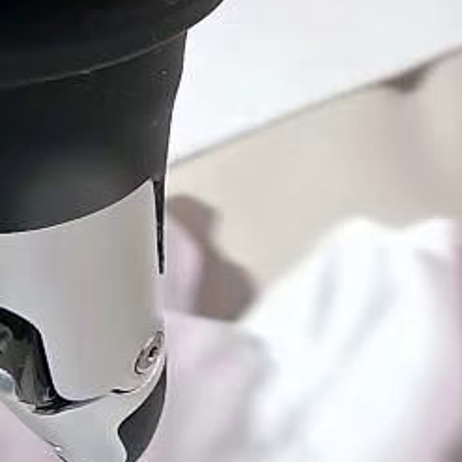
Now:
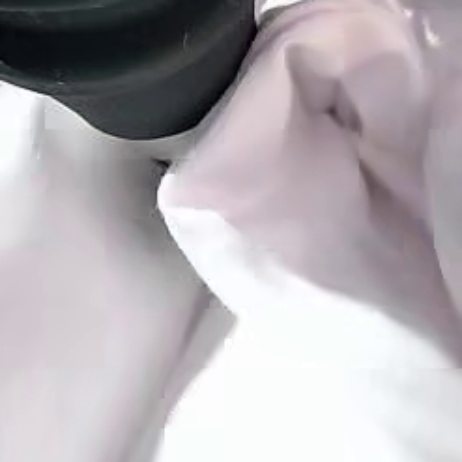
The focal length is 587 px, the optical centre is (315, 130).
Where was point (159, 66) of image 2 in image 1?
on the gripper
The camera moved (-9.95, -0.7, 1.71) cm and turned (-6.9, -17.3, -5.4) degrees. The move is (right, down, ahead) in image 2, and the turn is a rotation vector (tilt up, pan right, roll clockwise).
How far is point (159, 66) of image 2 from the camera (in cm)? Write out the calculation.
In image 1: it moves with the camera, so can't triangulate
Depth ~ 6.2 cm
